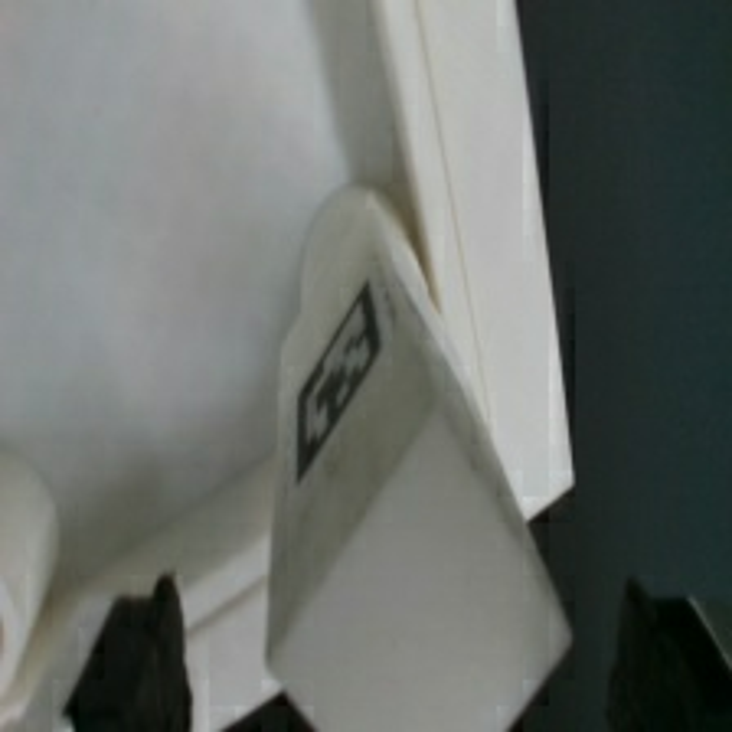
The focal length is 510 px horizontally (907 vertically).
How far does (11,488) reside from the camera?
143 mm

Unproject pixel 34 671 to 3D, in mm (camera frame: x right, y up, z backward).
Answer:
(-95, -49, -145)

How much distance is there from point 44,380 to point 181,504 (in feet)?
0.140

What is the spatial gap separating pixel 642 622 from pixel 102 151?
0.448 ft

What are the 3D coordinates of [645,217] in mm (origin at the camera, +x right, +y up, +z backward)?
(86, 25, -163)

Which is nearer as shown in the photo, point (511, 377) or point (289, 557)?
point (289, 557)

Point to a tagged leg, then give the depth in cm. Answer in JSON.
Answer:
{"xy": [387, 491], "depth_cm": 6.7}

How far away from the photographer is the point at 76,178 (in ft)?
0.449

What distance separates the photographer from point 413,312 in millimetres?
86

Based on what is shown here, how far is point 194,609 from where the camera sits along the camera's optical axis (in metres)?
0.140

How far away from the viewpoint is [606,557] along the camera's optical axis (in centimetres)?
19.1

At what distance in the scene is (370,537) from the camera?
0.068 metres

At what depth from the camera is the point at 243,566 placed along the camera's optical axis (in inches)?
5.49

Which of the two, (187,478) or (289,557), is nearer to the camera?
(289,557)

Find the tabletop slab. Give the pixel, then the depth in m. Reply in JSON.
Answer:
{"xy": [148, 263], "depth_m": 0.144}

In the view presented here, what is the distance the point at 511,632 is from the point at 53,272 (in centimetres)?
13.1

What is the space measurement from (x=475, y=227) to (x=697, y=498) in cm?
12.2

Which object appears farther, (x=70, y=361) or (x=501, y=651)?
(x=70, y=361)

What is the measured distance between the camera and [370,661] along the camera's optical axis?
0.236 feet
